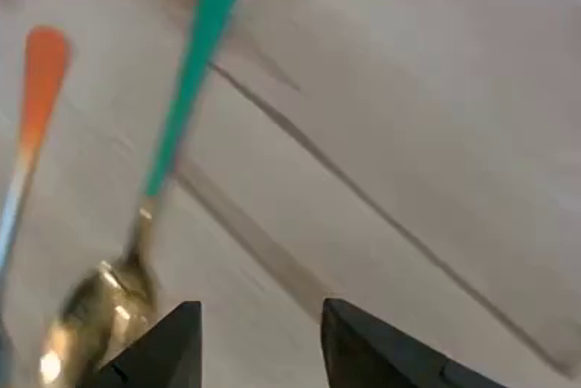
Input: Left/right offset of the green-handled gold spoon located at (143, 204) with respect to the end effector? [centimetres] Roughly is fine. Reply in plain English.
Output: Probably 5 centimeters left.
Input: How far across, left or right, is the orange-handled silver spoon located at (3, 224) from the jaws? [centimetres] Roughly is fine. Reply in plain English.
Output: Close to 12 centimeters left.
